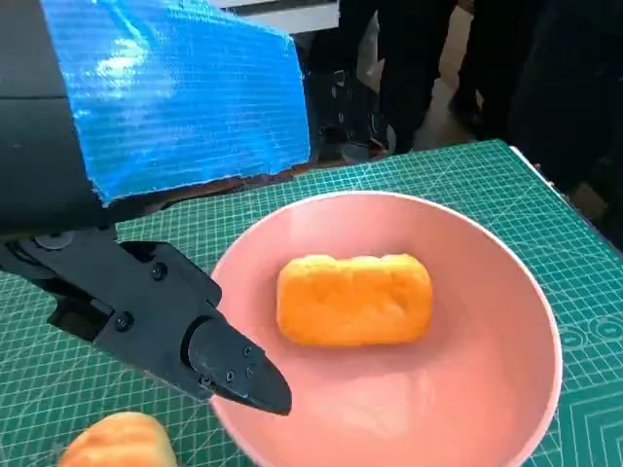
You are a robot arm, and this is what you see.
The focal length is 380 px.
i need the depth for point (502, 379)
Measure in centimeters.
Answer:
roughly 22.1 centimeters
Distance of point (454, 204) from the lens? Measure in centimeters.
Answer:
roughly 40.4 centimeters
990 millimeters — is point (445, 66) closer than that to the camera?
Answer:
no
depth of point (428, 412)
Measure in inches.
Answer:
roughly 9.6 inches
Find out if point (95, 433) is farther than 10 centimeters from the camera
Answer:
yes
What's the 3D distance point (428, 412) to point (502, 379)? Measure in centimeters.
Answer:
roughly 5.2 centimeters
